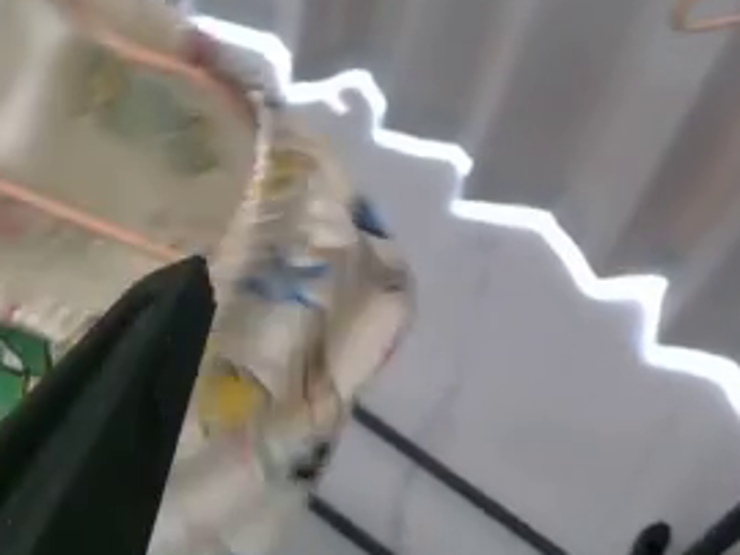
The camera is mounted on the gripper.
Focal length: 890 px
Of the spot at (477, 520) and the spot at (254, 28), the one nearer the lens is the spot at (477, 520).
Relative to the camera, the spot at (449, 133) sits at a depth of 4.7 feet.
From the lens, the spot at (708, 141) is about 3.6 feet away.
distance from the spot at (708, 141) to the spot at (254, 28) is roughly 2.8 feet
